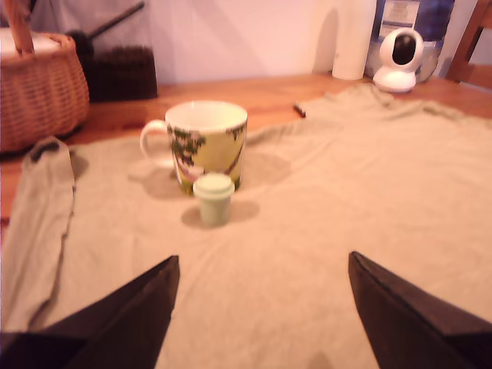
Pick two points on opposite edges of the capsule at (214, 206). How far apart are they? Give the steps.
Actual span ≈ 4.8 cm
Opposite edges: (214, 173), (214, 225)
Span in pixels = 225 - 173 = 52 px
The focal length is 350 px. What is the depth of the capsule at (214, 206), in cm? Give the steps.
Distance from the camera = focal length × actual span / span in pixels = 350 × 4.8 / 52 = 32.3 cm
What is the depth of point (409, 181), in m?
0.397
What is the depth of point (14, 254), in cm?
27.0
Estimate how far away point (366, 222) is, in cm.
32.9
